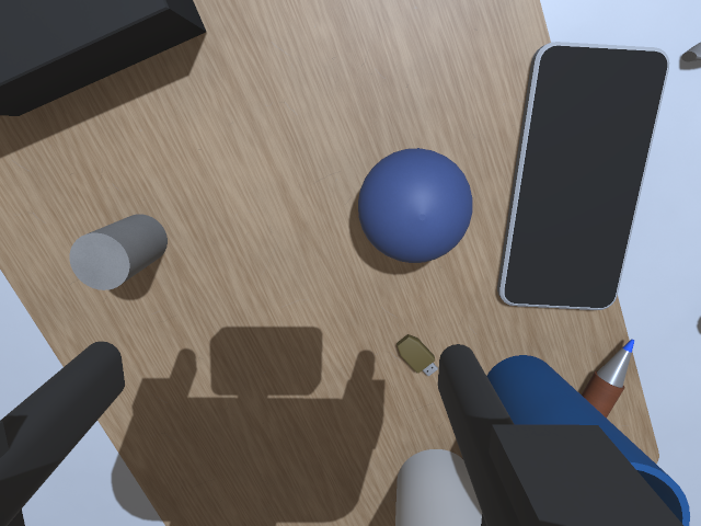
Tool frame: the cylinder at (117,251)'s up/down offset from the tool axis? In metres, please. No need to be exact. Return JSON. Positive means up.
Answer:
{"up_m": 0.01}
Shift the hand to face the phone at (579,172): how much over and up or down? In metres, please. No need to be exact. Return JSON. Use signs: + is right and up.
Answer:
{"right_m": 0.14, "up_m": 0.04}
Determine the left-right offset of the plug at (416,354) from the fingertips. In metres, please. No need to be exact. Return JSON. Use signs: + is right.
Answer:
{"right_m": 0.06}
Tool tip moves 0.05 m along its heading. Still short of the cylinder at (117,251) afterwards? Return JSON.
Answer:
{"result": true}
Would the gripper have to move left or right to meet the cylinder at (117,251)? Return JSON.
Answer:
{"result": "left"}
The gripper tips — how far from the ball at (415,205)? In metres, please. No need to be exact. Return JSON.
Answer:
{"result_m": 0.10}
